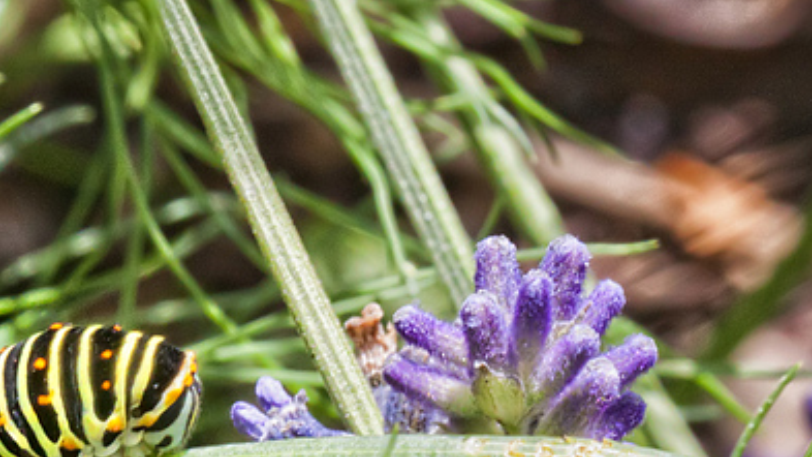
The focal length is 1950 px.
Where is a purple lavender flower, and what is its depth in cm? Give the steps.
Pixel: (496, 389)
Endpoints: (232, 410), (653, 364)
Span in pixels = sqrt((653 - 232)^2 + (410 - 364)^2) = 424 px
True span ≈ 3.5 cm
Depth = focal length * true span / span in pixels = 1950 * 3.5 / 424 = 16.1 cm
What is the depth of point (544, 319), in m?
0.160
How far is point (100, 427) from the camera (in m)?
0.166
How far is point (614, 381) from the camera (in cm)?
15.7
